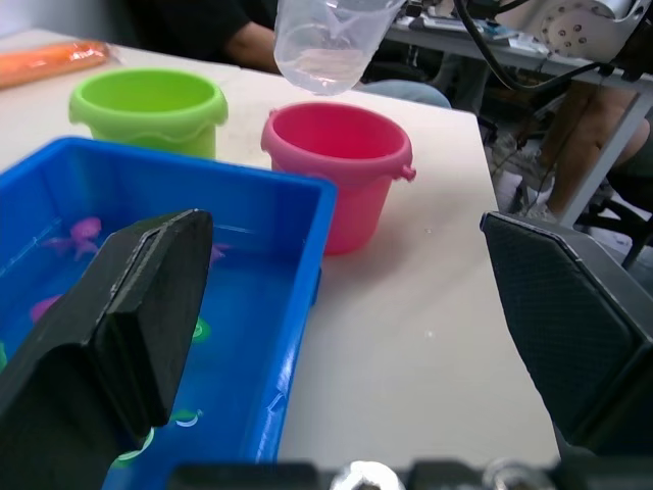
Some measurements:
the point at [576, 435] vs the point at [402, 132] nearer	point at [576, 435]
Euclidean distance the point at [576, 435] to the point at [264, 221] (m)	0.250
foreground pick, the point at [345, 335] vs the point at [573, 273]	point at [573, 273]
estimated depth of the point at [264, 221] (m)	0.296
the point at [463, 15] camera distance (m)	0.310
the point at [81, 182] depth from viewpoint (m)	0.287
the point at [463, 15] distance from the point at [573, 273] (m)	0.314
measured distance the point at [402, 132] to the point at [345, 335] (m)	0.170
